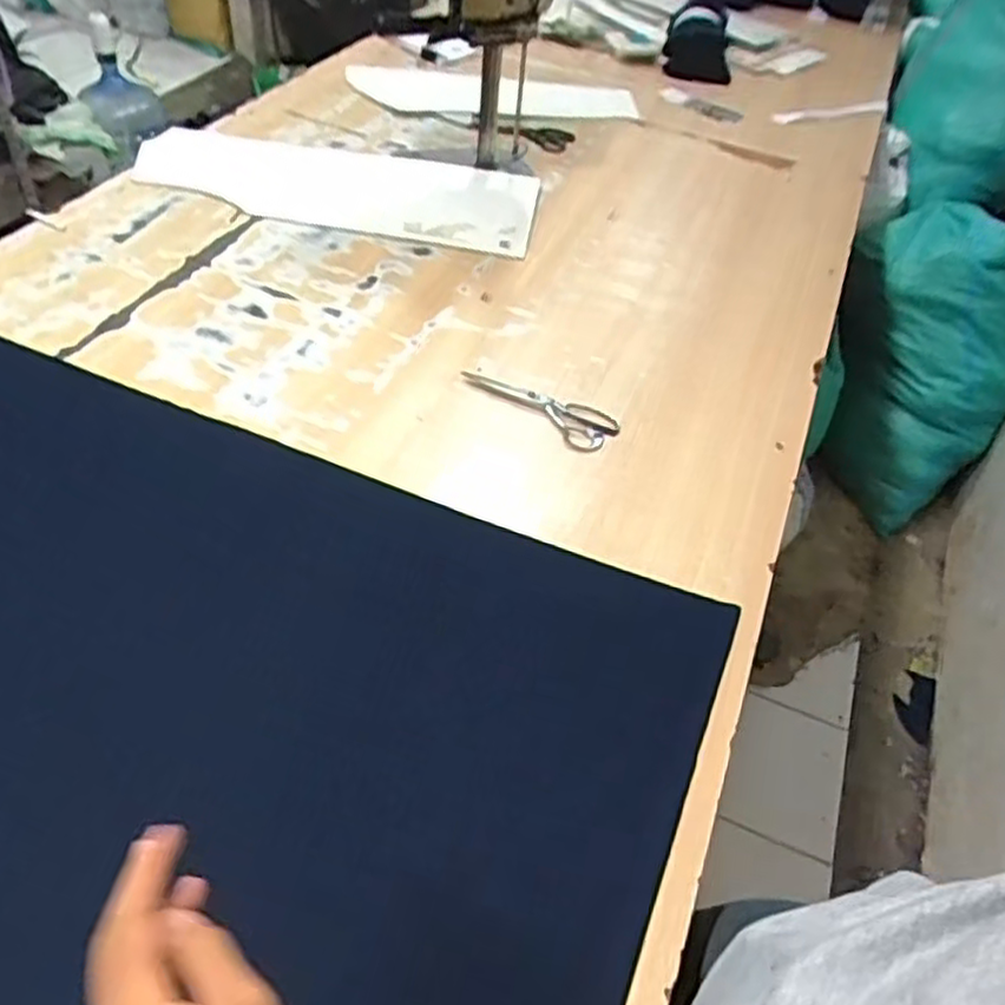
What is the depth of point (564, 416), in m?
1.07
